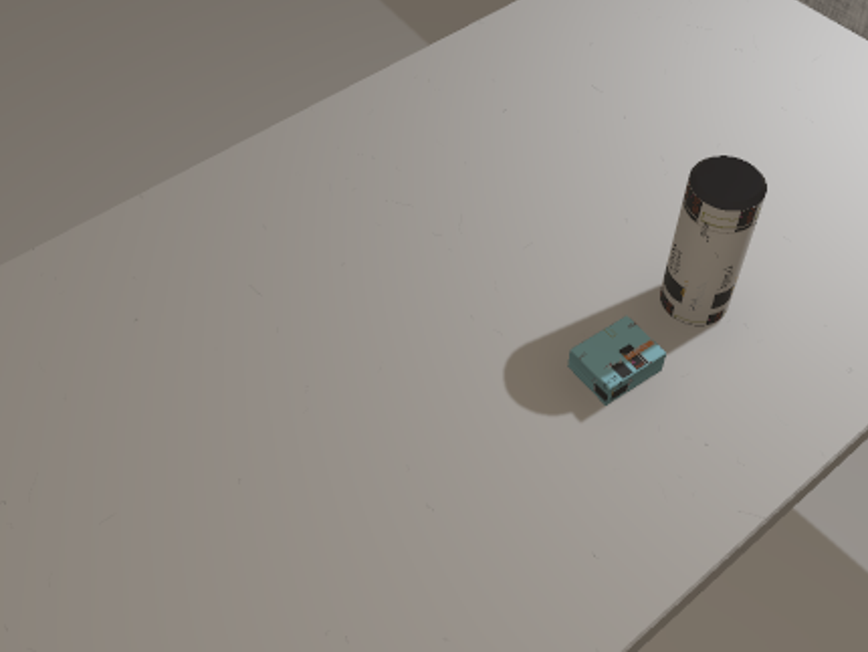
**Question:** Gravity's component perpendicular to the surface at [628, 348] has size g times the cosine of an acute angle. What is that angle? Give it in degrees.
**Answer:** around 0°

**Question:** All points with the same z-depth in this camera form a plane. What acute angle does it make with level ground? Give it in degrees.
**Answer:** around 38°

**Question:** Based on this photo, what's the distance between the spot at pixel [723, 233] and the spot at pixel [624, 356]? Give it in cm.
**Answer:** around 11 cm

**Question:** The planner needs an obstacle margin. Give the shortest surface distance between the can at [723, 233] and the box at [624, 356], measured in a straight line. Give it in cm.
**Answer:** around 4 cm

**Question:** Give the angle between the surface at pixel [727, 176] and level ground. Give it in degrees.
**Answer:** around 0°

